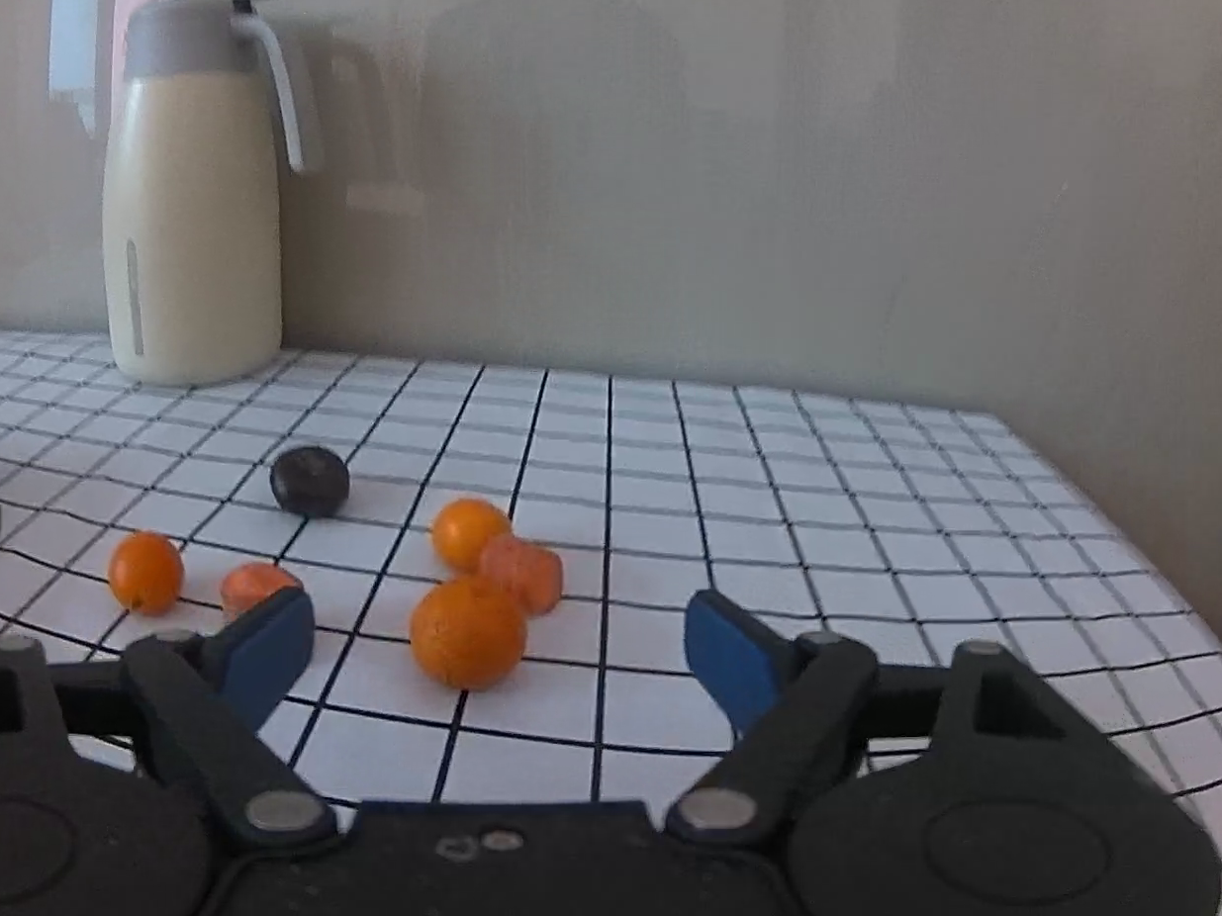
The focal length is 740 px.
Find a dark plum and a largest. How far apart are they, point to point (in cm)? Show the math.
Dark plum: pixel (312, 480), depth ≈ 33.9 cm
Largest: pixel (467, 632), depth ≈ 23.6 cm
Difference across the image ≈ 8.9 cm
Depth difference = 33.9 - 23.6 = 10.3 cm
Total distance = √(difference across the image² + depth difference²) = √(8.9² + 10.3²) = 13.6 cm
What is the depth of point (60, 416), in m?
0.430
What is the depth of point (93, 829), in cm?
4.9
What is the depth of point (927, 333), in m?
0.512
